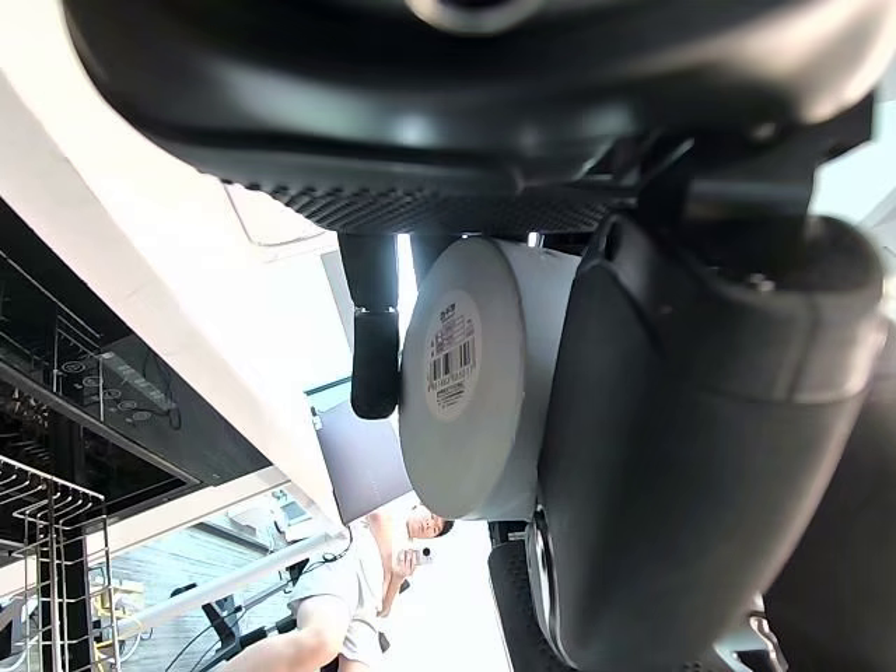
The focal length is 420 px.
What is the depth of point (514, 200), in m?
0.064
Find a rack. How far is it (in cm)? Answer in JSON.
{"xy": [53, 511], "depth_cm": 50.4}
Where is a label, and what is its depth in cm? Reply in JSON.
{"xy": [452, 357], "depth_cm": 9.2}
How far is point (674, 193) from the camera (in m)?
0.046
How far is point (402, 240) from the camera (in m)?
0.128
